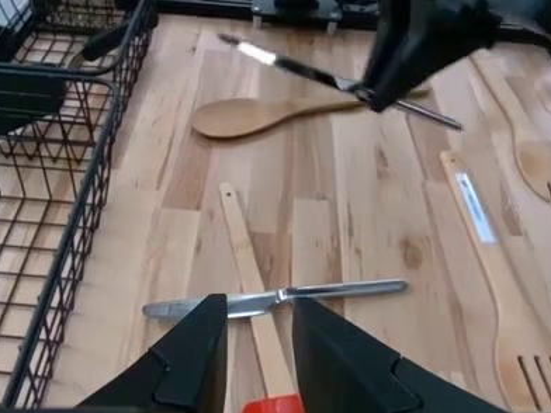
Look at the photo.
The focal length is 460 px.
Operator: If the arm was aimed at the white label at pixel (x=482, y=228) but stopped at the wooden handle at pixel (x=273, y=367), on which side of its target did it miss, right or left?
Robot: left
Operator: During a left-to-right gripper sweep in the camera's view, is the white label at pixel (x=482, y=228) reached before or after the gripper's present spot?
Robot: after
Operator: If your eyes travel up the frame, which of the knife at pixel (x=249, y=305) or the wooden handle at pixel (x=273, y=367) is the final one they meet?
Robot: the knife
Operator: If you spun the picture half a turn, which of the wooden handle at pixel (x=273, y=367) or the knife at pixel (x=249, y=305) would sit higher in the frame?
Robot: the wooden handle
